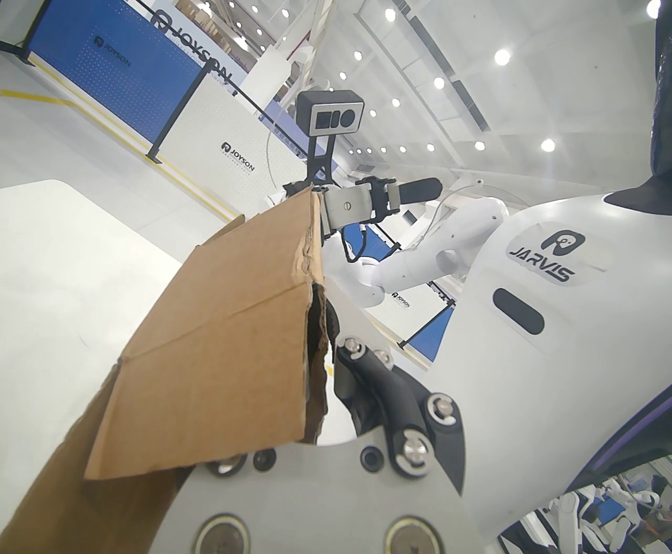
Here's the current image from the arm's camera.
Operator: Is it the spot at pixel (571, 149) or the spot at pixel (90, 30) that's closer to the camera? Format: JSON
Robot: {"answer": "spot at pixel (90, 30)"}
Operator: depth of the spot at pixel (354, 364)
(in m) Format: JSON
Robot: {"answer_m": 0.08}
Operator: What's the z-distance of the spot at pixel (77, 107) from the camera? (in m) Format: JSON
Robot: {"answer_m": 2.18}
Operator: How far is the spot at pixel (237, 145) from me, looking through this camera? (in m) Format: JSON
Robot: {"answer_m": 2.64}
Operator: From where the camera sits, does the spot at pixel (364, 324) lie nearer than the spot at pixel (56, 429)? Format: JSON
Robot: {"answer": true}
